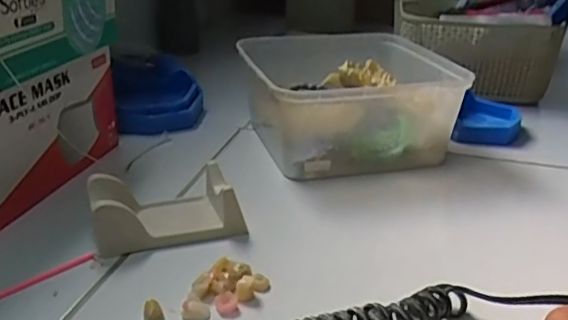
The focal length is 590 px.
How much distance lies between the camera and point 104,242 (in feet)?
1.130

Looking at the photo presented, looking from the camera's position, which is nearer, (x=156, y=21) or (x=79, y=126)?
(x=79, y=126)

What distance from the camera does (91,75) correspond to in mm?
432

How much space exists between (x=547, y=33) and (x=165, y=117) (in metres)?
0.368

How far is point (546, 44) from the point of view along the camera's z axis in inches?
22.51

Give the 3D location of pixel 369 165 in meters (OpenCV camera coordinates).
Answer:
(0.065, 0.005, 0.445)

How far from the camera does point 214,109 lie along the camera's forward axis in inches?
31.94

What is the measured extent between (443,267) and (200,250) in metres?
0.186

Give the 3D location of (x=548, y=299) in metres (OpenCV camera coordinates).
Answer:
(0.131, 0.069, 0.290)

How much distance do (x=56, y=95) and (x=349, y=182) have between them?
21.6cm

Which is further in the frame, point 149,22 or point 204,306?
point 149,22

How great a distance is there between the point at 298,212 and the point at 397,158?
8.6 centimetres

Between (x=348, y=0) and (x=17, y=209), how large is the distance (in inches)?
24.25

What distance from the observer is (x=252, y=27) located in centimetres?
88.8

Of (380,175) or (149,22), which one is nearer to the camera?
(380,175)

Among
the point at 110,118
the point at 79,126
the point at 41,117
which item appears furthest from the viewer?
the point at 110,118

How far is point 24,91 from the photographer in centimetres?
36.7

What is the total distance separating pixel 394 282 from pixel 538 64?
295mm

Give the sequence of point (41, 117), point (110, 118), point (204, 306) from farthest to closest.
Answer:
point (110, 118) > point (41, 117) > point (204, 306)

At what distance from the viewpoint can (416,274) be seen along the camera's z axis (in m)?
0.439

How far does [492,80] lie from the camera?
613 millimetres

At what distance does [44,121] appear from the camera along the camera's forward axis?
38.7 centimetres

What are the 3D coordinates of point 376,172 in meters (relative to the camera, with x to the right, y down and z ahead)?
(0.071, 0.009, 0.449)
